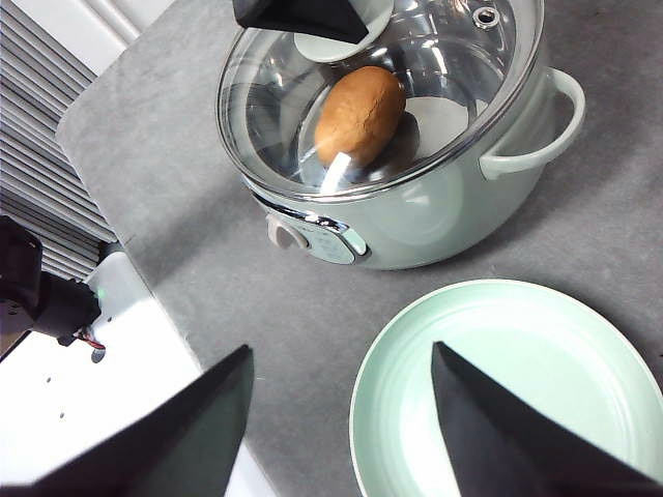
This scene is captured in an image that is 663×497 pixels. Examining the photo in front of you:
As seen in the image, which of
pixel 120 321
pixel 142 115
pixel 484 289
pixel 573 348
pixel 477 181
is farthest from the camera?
pixel 142 115

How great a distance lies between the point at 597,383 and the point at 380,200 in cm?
18.7

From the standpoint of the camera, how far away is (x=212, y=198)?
0.530 m

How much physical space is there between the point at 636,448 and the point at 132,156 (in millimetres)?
614

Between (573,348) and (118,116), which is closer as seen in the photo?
(573,348)

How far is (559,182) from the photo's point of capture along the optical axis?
380 millimetres

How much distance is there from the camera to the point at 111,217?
586 millimetres

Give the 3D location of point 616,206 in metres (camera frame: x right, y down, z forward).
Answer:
(0.209, -0.031, 0.356)

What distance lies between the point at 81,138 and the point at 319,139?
0.480 metres

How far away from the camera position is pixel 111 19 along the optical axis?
4.092 ft

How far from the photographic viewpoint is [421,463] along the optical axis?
33.4 centimetres

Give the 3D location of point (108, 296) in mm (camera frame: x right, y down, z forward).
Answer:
(-262, 56, 531)

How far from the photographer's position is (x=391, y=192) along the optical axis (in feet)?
0.927

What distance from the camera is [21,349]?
553 mm

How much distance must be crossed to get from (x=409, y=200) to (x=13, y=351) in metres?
0.529

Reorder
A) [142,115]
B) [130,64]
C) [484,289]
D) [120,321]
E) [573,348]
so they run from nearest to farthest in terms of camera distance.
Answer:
[573,348], [484,289], [120,321], [142,115], [130,64]

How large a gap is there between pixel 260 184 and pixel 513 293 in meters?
0.198

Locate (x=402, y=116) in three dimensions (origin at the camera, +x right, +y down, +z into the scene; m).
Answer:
(0.052, -0.110, 0.394)

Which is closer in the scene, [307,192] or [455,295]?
[307,192]

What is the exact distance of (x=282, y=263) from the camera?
457 millimetres

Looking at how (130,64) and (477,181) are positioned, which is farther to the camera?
(130,64)

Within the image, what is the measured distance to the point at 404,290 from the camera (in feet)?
1.299

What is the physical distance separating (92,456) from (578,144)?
409 millimetres
